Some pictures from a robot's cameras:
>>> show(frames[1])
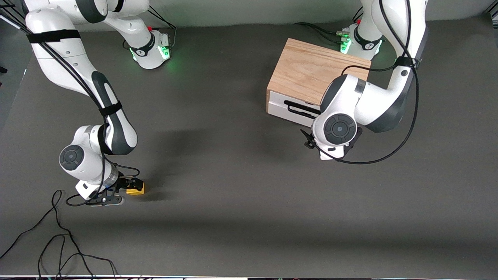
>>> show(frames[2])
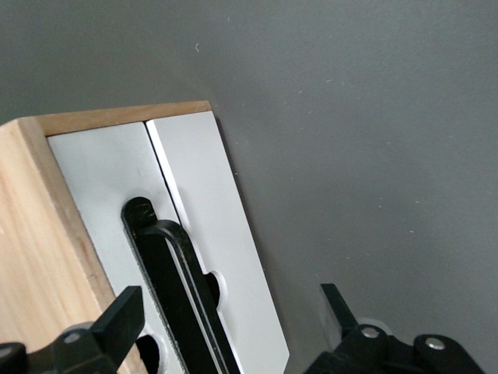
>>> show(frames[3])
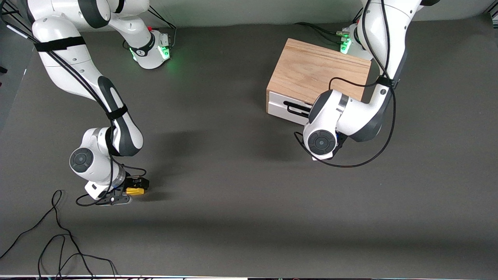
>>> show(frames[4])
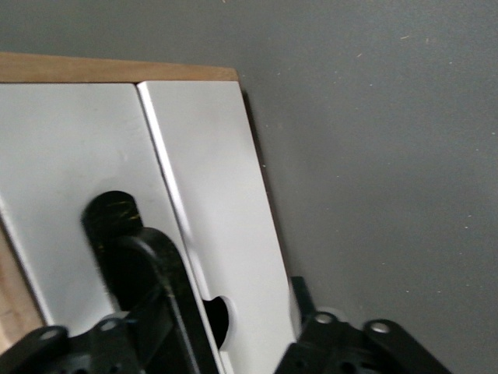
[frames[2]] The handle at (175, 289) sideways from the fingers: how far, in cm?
Left by 4.8 centimetres.
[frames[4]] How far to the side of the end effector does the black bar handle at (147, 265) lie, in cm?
Left by 3.9 centimetres.
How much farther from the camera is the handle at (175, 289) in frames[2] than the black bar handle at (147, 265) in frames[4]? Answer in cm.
8.6 centimetres.
